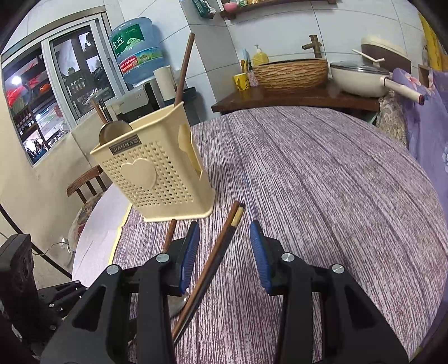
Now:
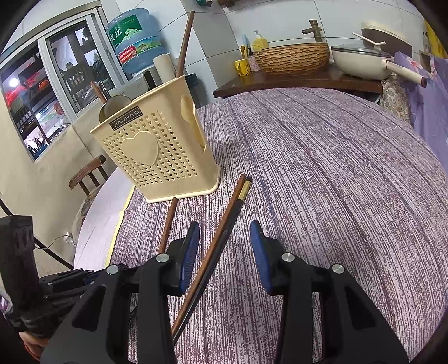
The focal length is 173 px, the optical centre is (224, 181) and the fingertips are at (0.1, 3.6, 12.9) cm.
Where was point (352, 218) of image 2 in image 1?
[338, 247]
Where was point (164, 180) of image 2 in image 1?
[161, 203]
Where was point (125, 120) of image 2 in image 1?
[124, 146]
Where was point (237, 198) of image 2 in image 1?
[230, 224]
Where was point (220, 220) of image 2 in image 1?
[214, 244]
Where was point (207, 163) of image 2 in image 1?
[203, 189]
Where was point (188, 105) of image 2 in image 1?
[186, 132]
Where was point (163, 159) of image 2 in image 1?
[160, 185]
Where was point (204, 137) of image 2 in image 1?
[200, 163]
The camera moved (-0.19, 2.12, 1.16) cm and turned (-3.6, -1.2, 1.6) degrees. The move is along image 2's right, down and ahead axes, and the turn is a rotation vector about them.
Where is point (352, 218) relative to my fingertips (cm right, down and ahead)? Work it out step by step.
In image 1: (338, 247)
Lens distortion: too large to triangulate
Depth ≈ 14.0 cm
Right of the camera ≈ 13.4 cm
Down from the camera ≈ 3.9 cm
Offset = (right, down, depth) - fingertips = (13.4, 3.9, 14.0) - (0.1, 3.6, 12.9) = (13.3, 0.3, 1.1) cm
Between the fingers? no
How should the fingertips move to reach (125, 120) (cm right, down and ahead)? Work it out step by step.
In image 1: (124, 146)
Lens distortion: too large to triangulate
Depth ≈ 16.5 cm
Right of the camera ≈ -11.3 cm
Down from the camera ≈ -7.0 cm
Offset = (right, down, depth) - fingertips = (-11.3, -7.0, 16.5) - (0.1, 3.6, 12.9) = (-11.4, -10.6, 3.6) cm
Between the fingers? no
